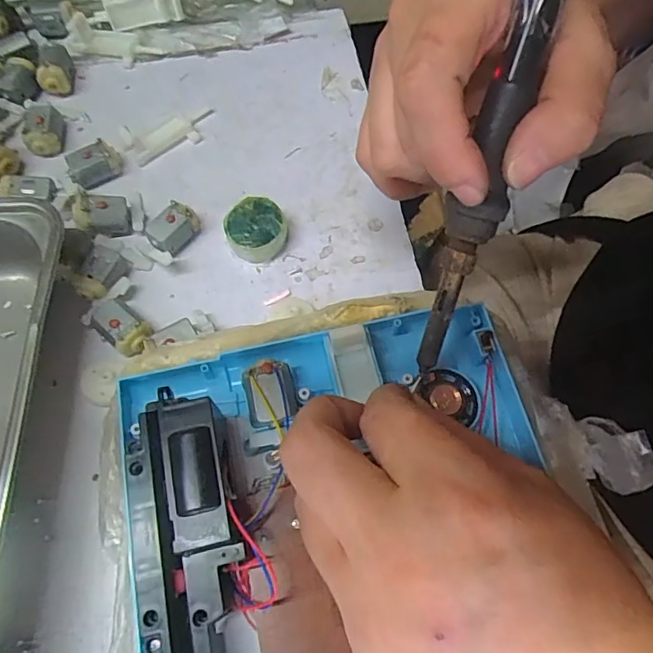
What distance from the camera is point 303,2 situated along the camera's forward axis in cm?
36.5

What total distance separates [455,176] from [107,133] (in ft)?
0.795

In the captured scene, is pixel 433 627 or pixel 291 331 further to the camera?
pixel 291 331

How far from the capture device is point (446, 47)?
0.155m

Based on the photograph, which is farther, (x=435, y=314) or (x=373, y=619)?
(x=435, y=314)

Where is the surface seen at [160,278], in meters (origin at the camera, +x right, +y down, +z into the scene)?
(-0.091, -0.026, 0.280)

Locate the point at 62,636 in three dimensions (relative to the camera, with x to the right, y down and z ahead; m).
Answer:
(-0.111, 0.130, 0.215)

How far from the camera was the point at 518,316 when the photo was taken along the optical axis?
1.072ft

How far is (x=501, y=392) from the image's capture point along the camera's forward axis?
220 mm

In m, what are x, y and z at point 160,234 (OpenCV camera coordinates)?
(-0.089, -0.049, 0.274)

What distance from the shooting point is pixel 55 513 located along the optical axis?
0.233m

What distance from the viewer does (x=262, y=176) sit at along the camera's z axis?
1.022ft

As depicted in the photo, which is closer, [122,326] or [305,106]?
[122,326]

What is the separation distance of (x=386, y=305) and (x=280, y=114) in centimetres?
17.0

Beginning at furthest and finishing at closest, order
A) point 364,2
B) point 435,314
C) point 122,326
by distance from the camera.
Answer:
point 364,2 → point 122,326 → point 435,314

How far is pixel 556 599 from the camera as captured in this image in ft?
0.430

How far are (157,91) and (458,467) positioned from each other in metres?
0.305

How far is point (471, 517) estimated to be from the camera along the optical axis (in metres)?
0.132

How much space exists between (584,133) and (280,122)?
207 millimetres

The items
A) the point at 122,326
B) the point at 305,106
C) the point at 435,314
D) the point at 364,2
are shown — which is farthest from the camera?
the point at 364,2

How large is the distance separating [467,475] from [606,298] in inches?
7.64

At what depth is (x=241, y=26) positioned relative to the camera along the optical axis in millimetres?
353
